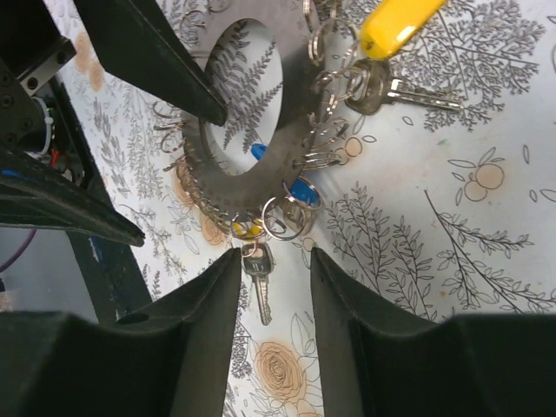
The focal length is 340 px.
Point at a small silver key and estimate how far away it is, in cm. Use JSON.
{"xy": [257, 262], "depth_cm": 21.6}
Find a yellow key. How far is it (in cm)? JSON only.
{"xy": [396, 19], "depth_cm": 14.5}
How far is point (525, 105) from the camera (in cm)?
12.4
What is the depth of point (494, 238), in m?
0.135
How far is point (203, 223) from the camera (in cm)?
24.9
